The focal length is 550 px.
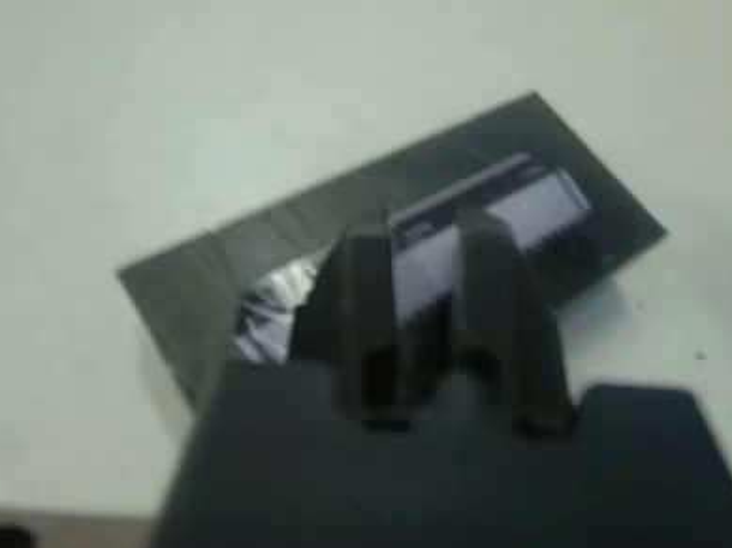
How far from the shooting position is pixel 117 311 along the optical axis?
0.468 ft

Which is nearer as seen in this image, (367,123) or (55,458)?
(55,458)

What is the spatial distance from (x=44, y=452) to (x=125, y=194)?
0.225ft

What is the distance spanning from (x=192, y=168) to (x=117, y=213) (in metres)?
0.024

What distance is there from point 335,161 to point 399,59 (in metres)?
0.055

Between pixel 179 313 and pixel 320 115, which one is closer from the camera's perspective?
pixel 179 313

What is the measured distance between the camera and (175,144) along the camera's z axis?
0.556 ft

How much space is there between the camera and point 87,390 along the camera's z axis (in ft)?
0.433

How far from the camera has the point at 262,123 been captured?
0.582 feet

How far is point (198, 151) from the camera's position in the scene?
0.555 ft

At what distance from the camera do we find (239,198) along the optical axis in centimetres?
16.2

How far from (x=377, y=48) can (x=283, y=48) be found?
0.033 metres

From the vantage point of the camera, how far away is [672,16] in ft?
0.789

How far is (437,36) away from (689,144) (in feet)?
0.341

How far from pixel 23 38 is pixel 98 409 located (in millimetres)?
124

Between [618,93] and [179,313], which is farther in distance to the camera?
[618,93]

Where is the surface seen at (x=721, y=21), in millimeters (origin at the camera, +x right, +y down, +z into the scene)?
(166, -118, 244)

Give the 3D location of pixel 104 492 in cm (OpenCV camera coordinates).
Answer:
(-5.4, 4.6, 12.1)

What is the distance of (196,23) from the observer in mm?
195

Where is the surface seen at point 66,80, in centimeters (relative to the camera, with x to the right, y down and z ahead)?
(-9.0, -5.8, 17.6)

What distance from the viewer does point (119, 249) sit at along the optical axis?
0.150m
